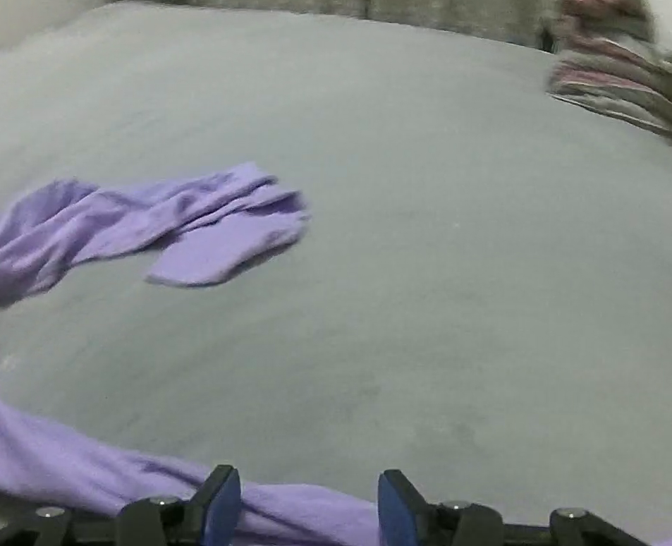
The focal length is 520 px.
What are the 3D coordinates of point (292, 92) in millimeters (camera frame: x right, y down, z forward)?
(-52, -232, 646)

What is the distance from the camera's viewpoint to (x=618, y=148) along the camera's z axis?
61.0cm

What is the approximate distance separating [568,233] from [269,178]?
9.26 inches

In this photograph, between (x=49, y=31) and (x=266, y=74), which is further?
(x=49, y=31)

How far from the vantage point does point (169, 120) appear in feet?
1.783

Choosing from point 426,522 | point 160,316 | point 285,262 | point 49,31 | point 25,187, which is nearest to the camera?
point 426,522

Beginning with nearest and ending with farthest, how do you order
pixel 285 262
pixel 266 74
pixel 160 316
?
pixel 160 316
pixel 285 262
pixel 266 74

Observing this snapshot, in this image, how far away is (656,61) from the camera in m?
0.703

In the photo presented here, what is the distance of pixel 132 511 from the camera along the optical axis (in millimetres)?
86

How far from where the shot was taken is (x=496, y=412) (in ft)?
0.758

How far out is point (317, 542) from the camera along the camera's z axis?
158mm

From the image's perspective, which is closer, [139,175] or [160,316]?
[160,316]

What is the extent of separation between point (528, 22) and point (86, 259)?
2252 millimetres

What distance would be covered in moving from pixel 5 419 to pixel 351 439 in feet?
0.475

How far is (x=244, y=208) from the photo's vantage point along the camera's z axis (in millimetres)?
361

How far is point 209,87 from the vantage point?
0.664 metres

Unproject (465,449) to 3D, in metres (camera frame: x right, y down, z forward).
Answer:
(0.056, 0.074, 0.212)

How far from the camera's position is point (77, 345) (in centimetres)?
24.8

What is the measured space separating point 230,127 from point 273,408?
14.97 inches

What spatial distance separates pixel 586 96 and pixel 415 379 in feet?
2.454

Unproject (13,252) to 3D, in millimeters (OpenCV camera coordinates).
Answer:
(-200, -19, 285)

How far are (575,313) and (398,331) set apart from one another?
0.118m

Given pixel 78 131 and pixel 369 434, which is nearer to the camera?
pixel 369 434
